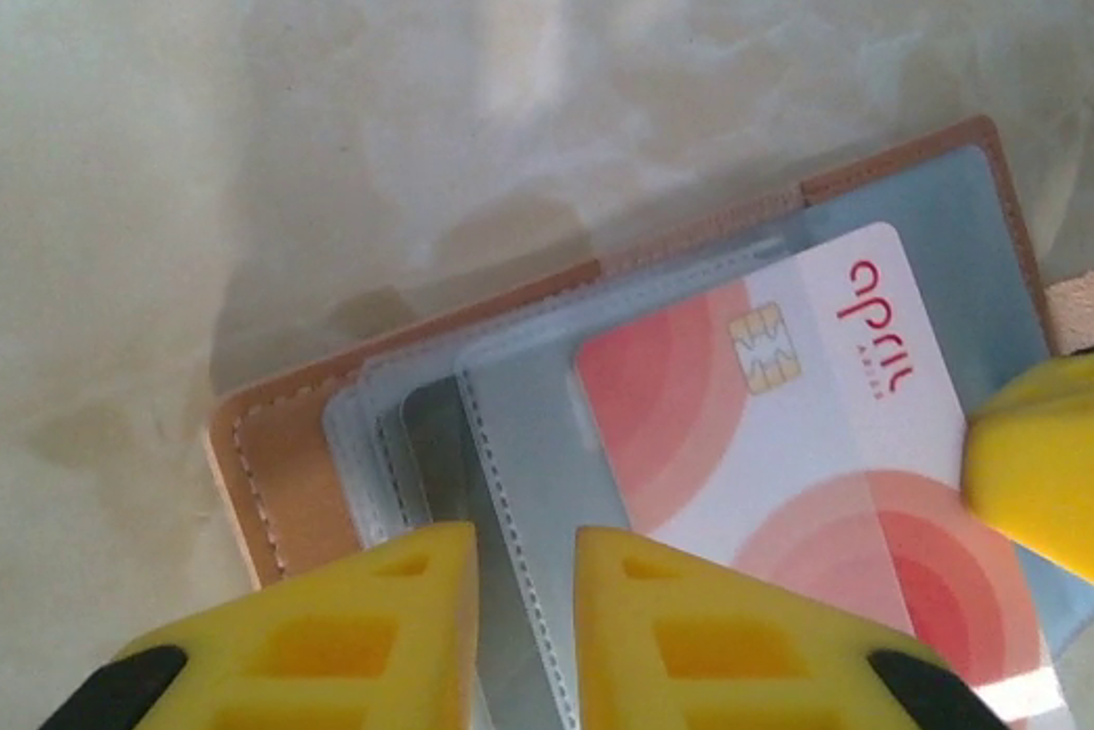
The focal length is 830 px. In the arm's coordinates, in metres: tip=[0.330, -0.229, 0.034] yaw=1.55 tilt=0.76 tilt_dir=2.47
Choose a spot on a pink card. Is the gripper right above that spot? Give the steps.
Pink card: at (781, 421)
Where the gripper would land: (490, 551)
Offset right in the image ≈ 0.040 m
Offset up in the image ≈ 0.016 m
Image right, in the arm's axes = (cos(yaw), sin(yaw)) = (cos(1.55), sin(1.55)) = (0.021, 1.000)
Image up, in the arm's axes = (-sin(yaw), cos(yaw)) = (-1.000, 0.021)
Move = offset right · image right + offset up · image up = 0.040 · (0.021, 1.000) + 0.016 · (-1.000, 0.021) = (-0.015, 0.040) m
Target = tip + move = (0.330, -0.229) + (-0.015, 0.040) = (0.315, -0.189) m
Length of the move = √((-0.015)² + 0.040²) = 0.043 m
Lined up (within 0.02 m)? 0.043 ≥ 0.02, so no
